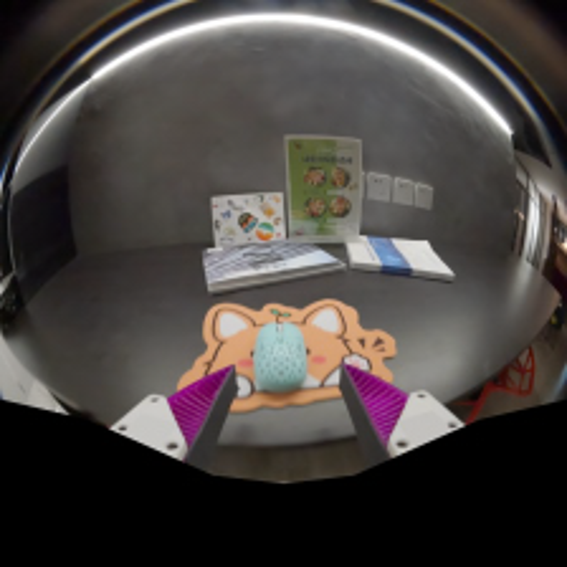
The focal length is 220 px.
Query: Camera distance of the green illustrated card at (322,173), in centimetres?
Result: 54.2
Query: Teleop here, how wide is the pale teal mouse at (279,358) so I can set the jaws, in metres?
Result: 0.054
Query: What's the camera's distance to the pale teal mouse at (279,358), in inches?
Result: 8.7
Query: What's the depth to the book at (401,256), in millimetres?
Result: 530
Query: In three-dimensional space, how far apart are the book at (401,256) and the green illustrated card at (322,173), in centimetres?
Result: 30.8
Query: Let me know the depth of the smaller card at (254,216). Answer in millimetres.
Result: 623
